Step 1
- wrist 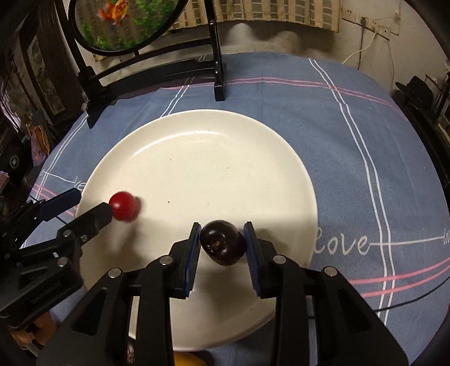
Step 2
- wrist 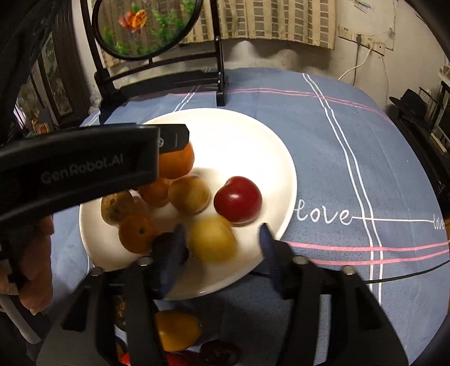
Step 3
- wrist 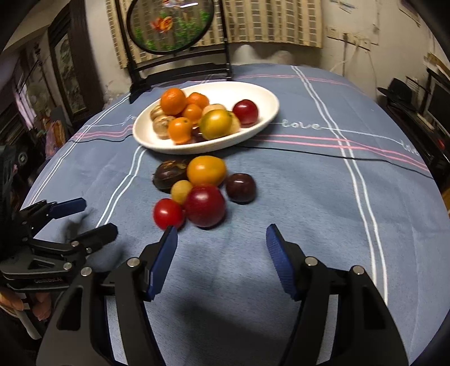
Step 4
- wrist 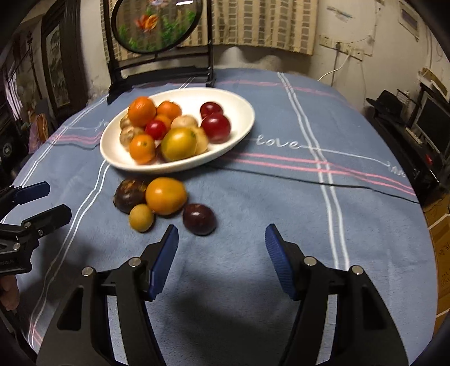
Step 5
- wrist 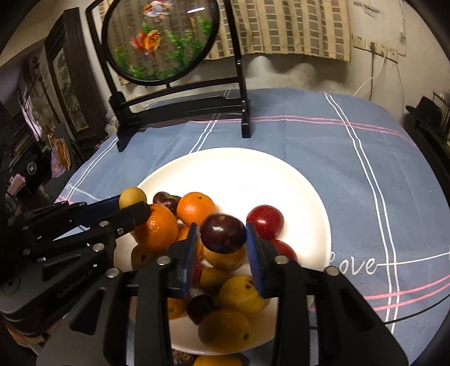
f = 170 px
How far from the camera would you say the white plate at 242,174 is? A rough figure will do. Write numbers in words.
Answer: two hundred thirty-five millimetres
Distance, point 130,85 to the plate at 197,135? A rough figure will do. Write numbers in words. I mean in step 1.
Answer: two hundred eighty-three millimetres
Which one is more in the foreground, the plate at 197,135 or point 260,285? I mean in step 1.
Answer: point 260,285
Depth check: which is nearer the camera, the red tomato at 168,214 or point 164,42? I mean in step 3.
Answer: the red tomato at 168,214
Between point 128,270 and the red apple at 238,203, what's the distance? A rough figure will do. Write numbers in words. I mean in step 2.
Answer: ninety-five millimetres
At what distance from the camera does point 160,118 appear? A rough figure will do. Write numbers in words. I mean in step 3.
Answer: two hundred fifty-seven millimetres
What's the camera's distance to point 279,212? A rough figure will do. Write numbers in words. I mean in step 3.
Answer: one hundred fifty-nine millimetres
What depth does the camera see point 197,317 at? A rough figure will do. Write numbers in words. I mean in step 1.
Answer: one hundred eight millimetres
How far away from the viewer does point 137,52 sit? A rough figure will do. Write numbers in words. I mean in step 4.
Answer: three hundred seventy-nine millimetres
